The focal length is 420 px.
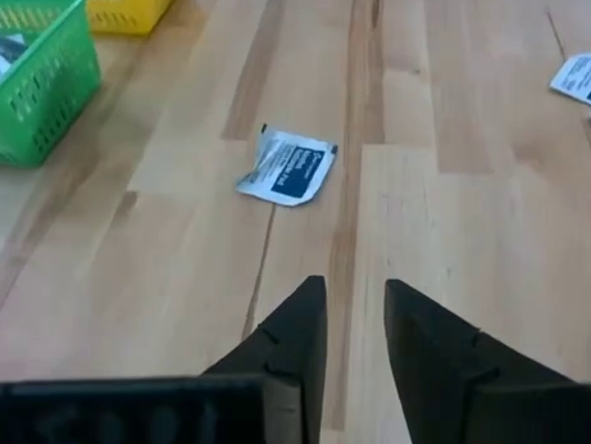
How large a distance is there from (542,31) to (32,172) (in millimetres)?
361

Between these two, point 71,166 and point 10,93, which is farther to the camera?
point 71,166

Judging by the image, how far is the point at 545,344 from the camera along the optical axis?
0.551ft

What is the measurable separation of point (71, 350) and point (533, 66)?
32.1 centimetres

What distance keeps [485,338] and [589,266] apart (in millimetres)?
156

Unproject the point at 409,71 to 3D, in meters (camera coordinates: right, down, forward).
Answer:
(0.079, -0.104, 0.281)

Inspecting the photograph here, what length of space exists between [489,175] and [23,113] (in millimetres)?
255

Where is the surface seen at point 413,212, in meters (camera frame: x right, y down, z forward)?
(0.062, -0.005, 0.213)

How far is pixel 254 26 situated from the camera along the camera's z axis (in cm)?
33.0

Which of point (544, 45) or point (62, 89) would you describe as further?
point (544, 45)

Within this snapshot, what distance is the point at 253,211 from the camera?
223 mm

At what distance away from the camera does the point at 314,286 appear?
0.328 feet

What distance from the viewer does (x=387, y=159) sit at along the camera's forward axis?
237 millimetres

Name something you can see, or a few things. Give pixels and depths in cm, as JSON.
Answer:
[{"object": "table", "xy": [485, 245], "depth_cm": 19.8}]

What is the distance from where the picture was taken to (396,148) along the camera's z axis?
0.789 ft

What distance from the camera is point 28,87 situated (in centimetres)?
23.1

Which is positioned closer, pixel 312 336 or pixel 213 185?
pixel 312 336

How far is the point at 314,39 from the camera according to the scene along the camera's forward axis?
313mm
